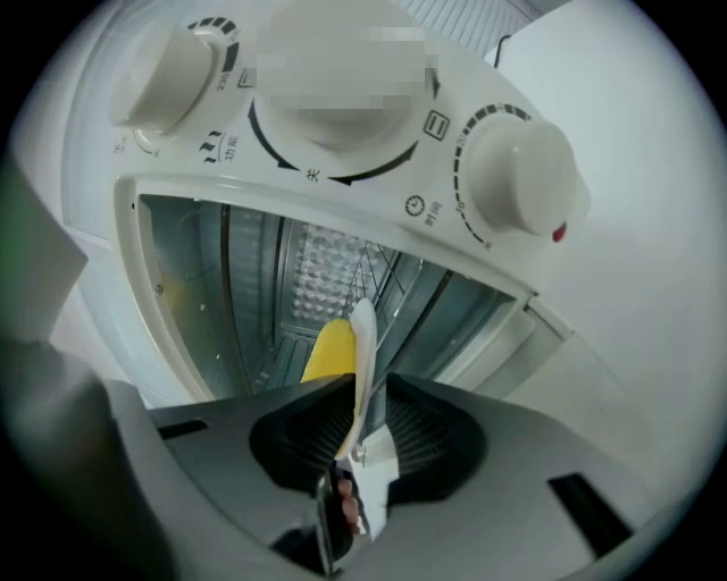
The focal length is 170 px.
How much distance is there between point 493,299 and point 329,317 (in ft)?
1.070

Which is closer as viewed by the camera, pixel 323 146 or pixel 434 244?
pixel 323 146

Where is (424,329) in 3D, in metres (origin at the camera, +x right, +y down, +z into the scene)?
(0.059, 0.043, 0.167)

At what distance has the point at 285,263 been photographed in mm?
307

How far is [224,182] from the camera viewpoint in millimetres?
38

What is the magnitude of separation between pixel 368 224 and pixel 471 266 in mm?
46

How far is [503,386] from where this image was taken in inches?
3.82

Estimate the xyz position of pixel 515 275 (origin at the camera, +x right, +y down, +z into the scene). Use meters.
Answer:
(0.068, -0.006, 0.063)

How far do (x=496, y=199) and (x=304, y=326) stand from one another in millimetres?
405

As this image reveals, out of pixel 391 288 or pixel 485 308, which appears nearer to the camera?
pixel 485 308

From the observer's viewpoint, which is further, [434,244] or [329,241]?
[329,241]

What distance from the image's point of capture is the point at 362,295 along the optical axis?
0.346 meters

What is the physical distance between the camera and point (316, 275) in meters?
0.324

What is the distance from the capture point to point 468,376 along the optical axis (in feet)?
0.361

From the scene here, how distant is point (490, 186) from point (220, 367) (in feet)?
0.832

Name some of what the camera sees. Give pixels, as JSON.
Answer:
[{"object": "food", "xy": [329, 350]}, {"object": "plate", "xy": [364, 329]}]

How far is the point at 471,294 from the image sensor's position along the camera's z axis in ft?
0.403

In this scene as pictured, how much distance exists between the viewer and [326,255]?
1.003 feet
